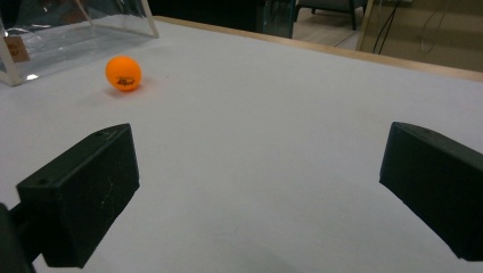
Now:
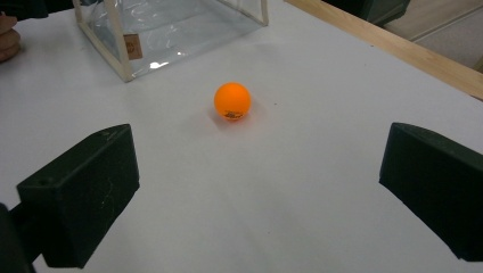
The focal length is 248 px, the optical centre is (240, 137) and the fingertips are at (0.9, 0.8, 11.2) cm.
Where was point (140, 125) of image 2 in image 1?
[30, 111]
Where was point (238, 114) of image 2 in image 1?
[130, 80]
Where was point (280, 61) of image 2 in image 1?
[171, 54]
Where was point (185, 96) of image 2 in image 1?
[80, 85]
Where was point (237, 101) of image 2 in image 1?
[127, 68]
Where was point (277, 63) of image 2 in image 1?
[168, 55]
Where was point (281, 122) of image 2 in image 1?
[173, 85]
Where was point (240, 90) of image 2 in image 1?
[130, 61]
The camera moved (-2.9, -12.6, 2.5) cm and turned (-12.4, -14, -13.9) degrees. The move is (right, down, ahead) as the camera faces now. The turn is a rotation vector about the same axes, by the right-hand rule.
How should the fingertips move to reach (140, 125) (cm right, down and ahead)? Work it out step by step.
Same point in image 1: (30, 111)
Lens distortion: small
Without the rotation = (30, 111) rotated by (12.4, 14, 13.9) degrees = (125, 24)
Shift in y = 24 - 125 = -101 px
Pixels from centre = 24 - 137 = -113 px
Depth = (focal length × move down - pixels from centre × move ahead) / shift = (248 × (-12.6) - (-113) × 2.5) / (-101) = (-3124.8 - (-282.5)) / (-101) = -2842.3 / (-101) = 28.1 cm
Right of the camera = (x - centre x) × depth / focal length = (140 - 240) × 28.1 / 248 = -11.3 cm
Down from the camera = (y - centre y) × depth / focal length = (125 - 137) × 28.1 / 248 = -1.4 cm
Offset = (right, down, depth) - fingertips = (-11.3, -1.4, 28.1) - (0.9, 0.8, 11.2) = (-12.2, -2.2, 16.9) cm
Would the fingertips close on that exact spot? no
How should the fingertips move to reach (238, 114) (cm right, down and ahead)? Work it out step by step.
Same point in image 1: (130, 80)
Lens distortion: small
Without the rotation = (130, 80) rotated by (12.4, 14, 13.9) degrees = (213, 7)
Shift in y = 7 - 114 = -107 px
Pixels from centre = 7 - 137 = -130 px
Depth = (focal length × move down - pixels from centre × move ahead) / shift = (248 × (-12.6) - (-130) × 2.5) / (-107) = (-3124.8 - (-325)) / (-107) = -2799.8 / (-107) = 26.2 cm
Right of the camera = (x - centre x) × depth / focal length = (238 - 240) × 26.2 / 248 = -0.2 cm
Down from the camera = (y - centre y) × depth / focal length = (114 - 137) × 26.2 / 248 = -2.4 cm
Offset = (right, down, depth) - fingertips = (-0.2, -2.4, 26.2) - (0.9, 0.8, 11.2) = (-1.1, -3.2, 15.0) cm
Would the fingertips close on that exact spot? no
